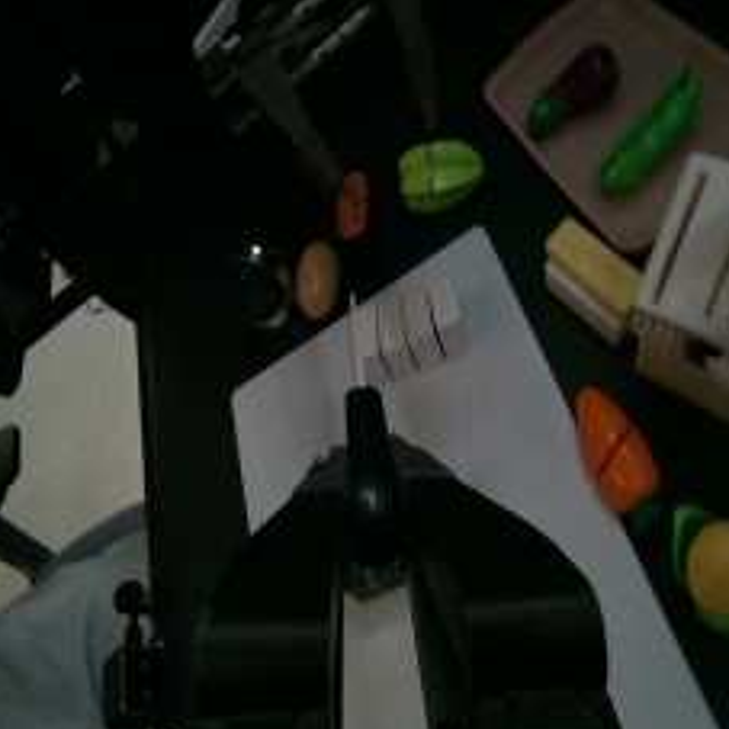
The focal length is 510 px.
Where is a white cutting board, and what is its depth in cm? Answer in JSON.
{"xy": [512, 431], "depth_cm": 38.9}
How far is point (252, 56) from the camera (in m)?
0.270
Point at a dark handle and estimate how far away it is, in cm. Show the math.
Pixel: (361, 489)
Opposite edges: (348, 476), (399, 476)
Span in pixels = 399 - 348 = 51 px
Actual span ≈ 1.2 cm
Distance from the camera = focal length * actual span / span in pixels = 510 * 1.2 / 51 = 12.0 cm
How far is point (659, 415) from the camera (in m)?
0.352
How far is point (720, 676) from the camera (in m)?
0.293
